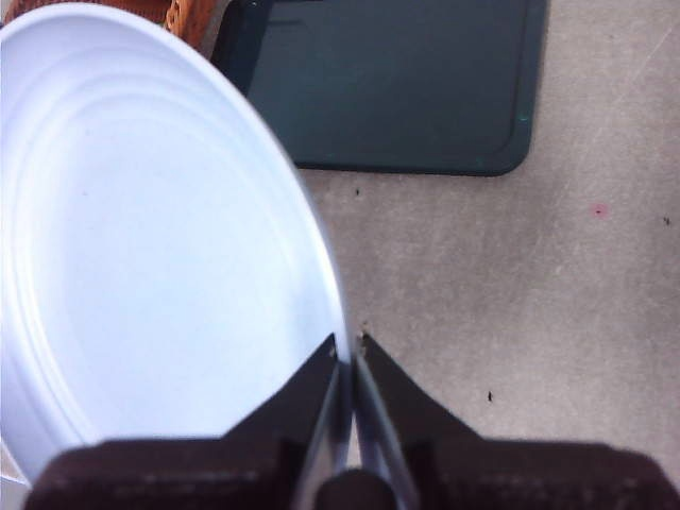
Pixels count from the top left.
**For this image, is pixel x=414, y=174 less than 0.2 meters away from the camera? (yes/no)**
No

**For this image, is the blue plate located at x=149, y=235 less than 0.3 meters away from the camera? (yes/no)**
Yes

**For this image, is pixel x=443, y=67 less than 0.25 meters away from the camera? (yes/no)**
No

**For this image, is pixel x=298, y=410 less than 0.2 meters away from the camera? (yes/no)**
Yes

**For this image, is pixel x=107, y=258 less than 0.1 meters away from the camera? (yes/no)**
No

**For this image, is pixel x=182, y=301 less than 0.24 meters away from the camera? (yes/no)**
Yes

